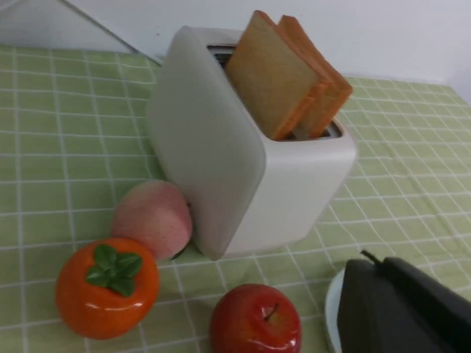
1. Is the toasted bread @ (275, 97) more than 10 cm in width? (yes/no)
No.
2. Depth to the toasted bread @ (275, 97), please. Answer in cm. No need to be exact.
40 cm.
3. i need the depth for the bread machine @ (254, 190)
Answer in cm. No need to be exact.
38 cm.
